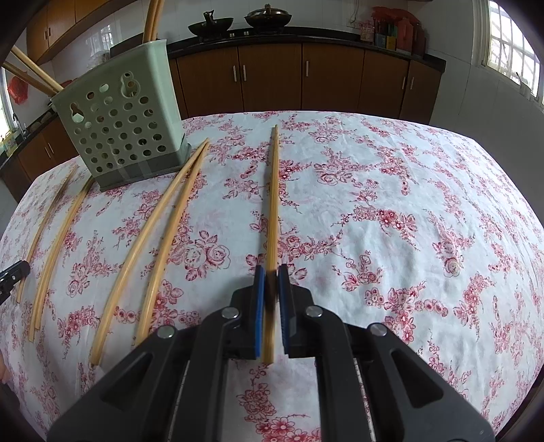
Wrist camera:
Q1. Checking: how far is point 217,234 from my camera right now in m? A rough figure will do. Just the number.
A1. 0.15

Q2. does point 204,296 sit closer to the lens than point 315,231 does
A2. Yes

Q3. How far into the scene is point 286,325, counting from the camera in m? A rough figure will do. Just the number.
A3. 0.08

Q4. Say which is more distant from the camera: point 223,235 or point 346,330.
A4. point 223,235

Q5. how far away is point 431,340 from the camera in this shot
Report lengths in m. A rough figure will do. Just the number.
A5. 0.09

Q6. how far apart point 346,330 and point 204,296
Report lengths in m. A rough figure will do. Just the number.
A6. 0.09

